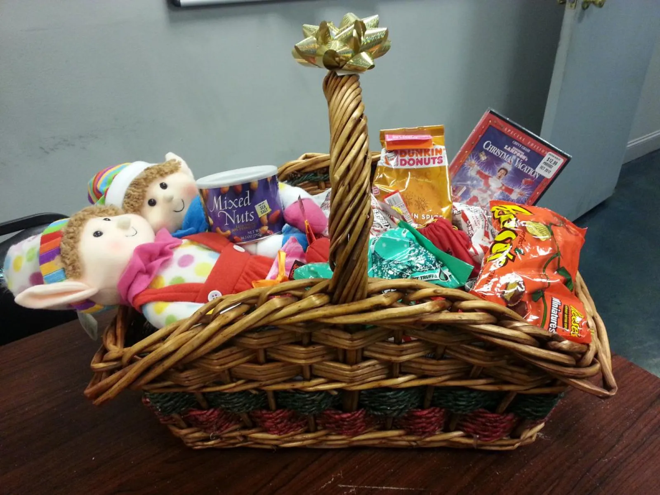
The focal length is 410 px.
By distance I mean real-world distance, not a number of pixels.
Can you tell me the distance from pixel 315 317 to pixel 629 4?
6.05 ft

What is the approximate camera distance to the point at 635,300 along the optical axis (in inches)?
58.4

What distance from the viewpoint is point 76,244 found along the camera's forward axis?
20.1 inches

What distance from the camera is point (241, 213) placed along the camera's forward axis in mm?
596

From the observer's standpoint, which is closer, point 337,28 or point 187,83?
point 337,28

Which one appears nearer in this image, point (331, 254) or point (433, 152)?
point (331, 254)

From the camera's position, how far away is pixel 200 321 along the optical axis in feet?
1.36

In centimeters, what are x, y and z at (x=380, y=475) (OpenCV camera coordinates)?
(6, 26, 47)

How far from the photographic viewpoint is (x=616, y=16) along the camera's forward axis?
4.89 ft

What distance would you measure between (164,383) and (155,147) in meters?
0.80

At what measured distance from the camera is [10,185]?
0.94 metres

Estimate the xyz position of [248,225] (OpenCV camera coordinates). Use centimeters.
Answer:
(-12, -3, 61)

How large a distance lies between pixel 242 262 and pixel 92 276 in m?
0.18

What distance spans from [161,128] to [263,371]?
84 centimetres

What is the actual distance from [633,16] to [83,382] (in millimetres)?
2089

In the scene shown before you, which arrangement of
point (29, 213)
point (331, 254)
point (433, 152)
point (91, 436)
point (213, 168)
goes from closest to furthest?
point (331, 254), point (91, 436), point (433, 152), point (29, 213), point (213, 168)

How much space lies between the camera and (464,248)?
0.59m

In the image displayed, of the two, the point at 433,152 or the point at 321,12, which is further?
the point at 321,12

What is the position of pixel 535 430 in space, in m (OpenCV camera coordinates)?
(0.24, 0.22, 0.49)

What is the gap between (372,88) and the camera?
1397mm

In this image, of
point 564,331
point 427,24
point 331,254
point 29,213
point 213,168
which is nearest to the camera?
point 331,254

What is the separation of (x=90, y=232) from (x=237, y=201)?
0.19 meters

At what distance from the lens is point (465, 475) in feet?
1.55
